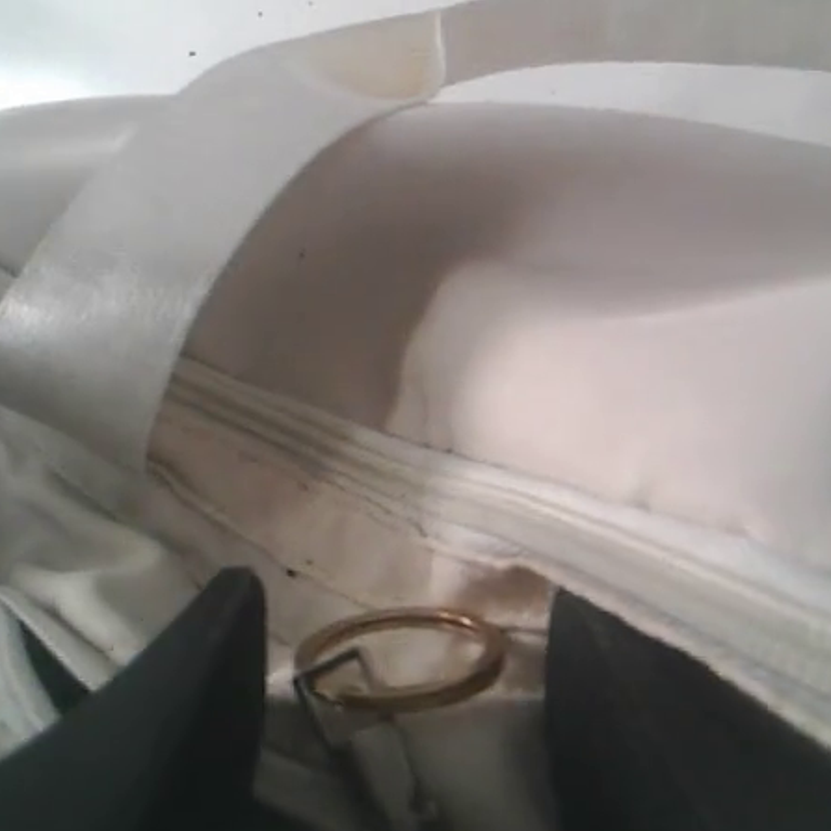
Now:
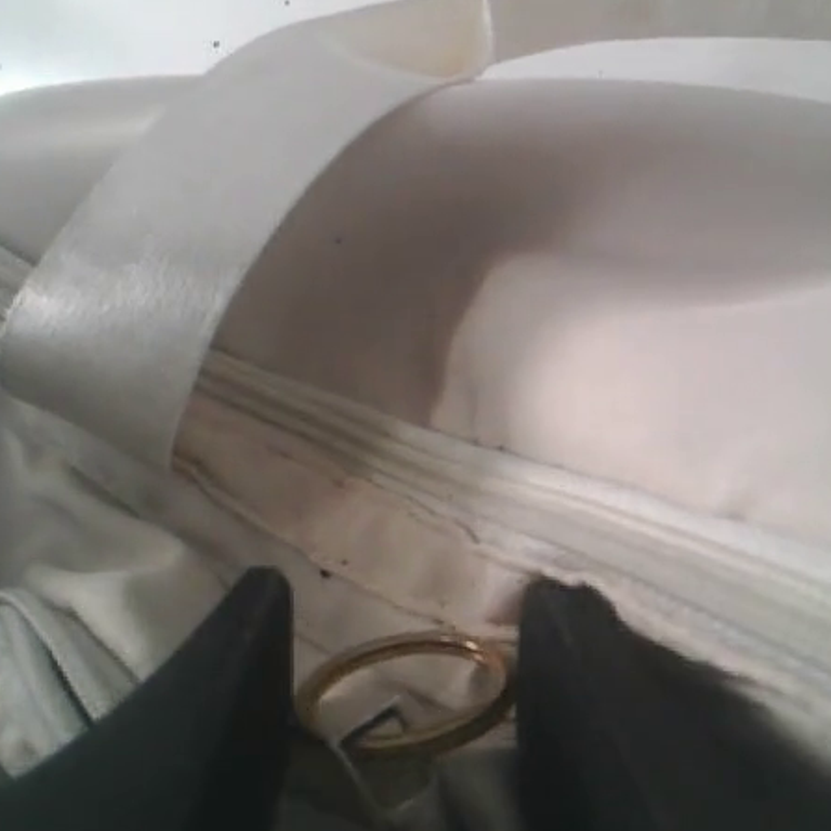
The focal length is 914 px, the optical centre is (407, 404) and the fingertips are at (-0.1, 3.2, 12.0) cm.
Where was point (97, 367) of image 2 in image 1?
[74, 374]
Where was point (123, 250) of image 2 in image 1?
[98, 262]
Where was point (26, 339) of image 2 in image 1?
[8, 347]
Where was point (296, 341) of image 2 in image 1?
[259, 348]
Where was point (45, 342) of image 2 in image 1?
[25, 351]
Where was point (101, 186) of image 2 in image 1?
[76, 203]
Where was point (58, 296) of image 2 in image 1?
[39, 305]
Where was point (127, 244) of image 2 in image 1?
[102, 257]
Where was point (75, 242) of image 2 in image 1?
[53, 255]
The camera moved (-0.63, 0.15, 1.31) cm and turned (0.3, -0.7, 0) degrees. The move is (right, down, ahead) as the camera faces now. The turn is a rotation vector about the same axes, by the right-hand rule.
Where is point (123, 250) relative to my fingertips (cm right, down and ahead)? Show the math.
In image 1: (98, 262)
Lens distortion: small, but there's too little parallax to triangulate reliably
Depth ≈ 15.2 cm
Right of the camera = (x - centre x) × depth / focal length = (123 - 407) × 15.2 / 914 = -4.7 cm
Down from the camera = (y - centre y) × depth / focal length = (250 - 404) × 15.2 / 914 = -2.6 cm
From the fingertips = (right, down, depth) - fingertips = (-4.7, -2.6, 15.2) - (-0.1, 3.2, 12.0) = (-4.6, -5.8, 3.2) cm
Between the fingers? no
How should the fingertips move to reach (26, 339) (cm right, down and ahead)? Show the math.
In image 1: (8, 347)
Lens distortion: small, but there's too little parallax to triangulate reliably
Depth ≈ 15.7 cm
Right of the camera = (x - centre x) × depth / focal length = (26 - 407) × 15.7 / 914 = -6.5 cm
Down from the camera = (y - centre y) × depth / focal length = (339 - 404) × 15.7 / 914 = -1.1 cm
From the fingertips = (right, down, depth) - fingertips = (-6.5, -1.1, 15.7) - (-0.1, 3.2, 12.0) = (-6.4, -4.3, 3.7) cm
Between the fingers? no
